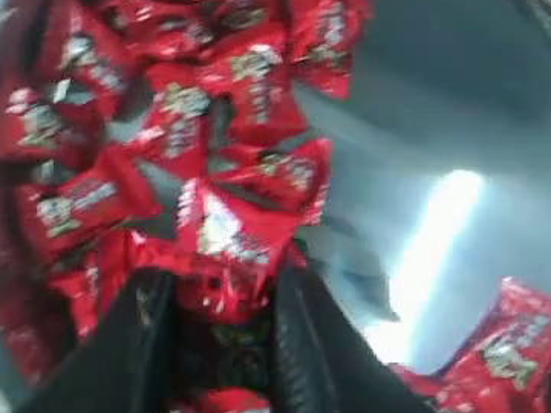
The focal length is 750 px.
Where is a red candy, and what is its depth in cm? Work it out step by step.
Pixel: (107, 195)
Opposite edges: (23, 231), (142, 174)
Size in the image = √((142 − 23)² + (231 − 174)²) = 132 px
Actual size ≈ 4.2 cm
Depth = focal length × actual size ÷ size in the image = 750 × 4.2 ÷ 132 = 23.9 cm
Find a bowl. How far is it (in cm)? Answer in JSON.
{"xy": [527, 129], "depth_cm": 25.4}
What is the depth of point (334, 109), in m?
0.257
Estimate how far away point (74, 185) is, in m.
0.242
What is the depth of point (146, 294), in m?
0.097
